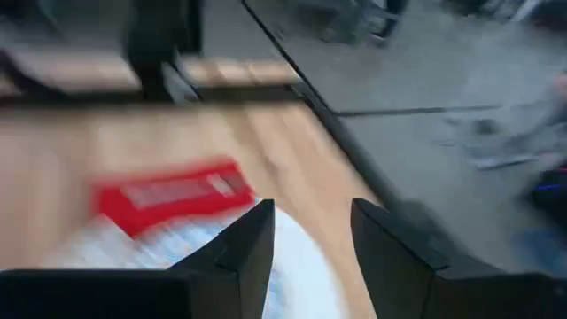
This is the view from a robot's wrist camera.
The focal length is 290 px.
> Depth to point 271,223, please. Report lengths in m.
0.089 metres
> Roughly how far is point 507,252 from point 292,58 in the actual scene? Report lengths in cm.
226.0 centimetres
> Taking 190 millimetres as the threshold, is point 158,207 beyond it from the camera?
Yes
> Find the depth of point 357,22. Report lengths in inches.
130.6 inches
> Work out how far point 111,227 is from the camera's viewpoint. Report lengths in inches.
16.1 inches
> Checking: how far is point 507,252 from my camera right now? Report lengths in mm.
1625 millimetres
